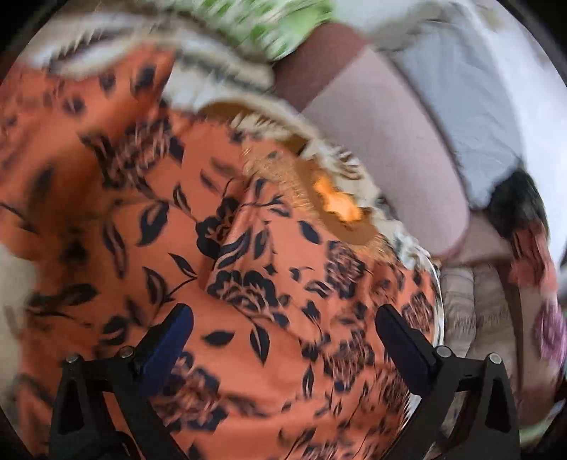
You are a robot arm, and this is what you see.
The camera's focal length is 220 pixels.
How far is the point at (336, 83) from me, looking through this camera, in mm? 314 mm
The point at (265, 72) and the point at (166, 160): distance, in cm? 28.2 cm
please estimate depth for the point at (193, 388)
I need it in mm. 111 mm
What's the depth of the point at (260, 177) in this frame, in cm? 21.3 cm
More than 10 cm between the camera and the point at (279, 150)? yes
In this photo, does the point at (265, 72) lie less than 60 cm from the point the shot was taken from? yes
